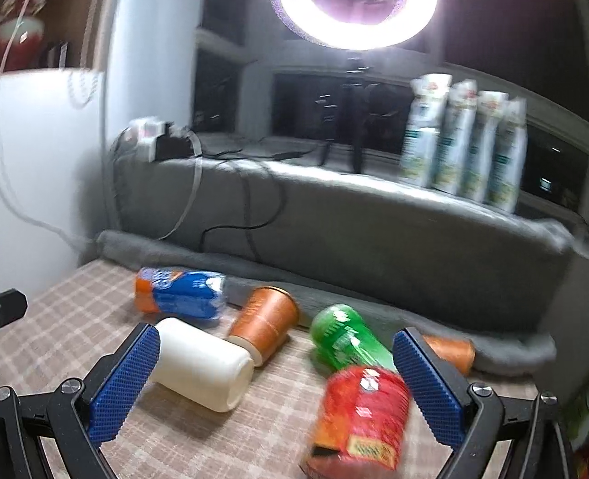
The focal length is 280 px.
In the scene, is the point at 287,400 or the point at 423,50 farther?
the point at 423,50

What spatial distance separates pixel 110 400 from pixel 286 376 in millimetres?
267

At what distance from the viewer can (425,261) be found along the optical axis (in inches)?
13.91

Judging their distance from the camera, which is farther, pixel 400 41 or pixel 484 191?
pixel 484 191

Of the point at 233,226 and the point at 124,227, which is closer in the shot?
the point at 233,226

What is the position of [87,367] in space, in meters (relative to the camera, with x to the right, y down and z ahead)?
(-0.245, 0.153, 0.242)

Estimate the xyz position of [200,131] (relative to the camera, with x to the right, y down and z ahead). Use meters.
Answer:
(-0.333, -0.391, 0.922)

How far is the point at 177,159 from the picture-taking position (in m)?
0.443

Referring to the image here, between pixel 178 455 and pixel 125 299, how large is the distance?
274 millimetres

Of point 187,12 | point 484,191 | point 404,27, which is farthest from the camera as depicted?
point 187,12

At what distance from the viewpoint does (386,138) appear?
1046 mm

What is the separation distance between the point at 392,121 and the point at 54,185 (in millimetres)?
1119

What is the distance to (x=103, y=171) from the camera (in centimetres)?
50.2

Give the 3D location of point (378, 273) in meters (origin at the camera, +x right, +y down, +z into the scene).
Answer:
(0.118, 0.046, 0.381)

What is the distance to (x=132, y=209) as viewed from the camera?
1.633 feet

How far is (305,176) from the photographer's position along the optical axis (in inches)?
14.94

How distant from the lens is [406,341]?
0.321ft

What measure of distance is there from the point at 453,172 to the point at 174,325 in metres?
0.507

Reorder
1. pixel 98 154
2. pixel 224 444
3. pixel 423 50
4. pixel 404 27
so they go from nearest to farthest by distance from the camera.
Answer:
pixel 224 444, pixel 404 27, pixel 98 154, pixel 423 50

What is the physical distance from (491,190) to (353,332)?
16.26 inches

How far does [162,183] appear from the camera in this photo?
45.2 cm

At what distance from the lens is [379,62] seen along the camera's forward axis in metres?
0.895

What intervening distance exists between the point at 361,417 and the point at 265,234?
29.5 cm
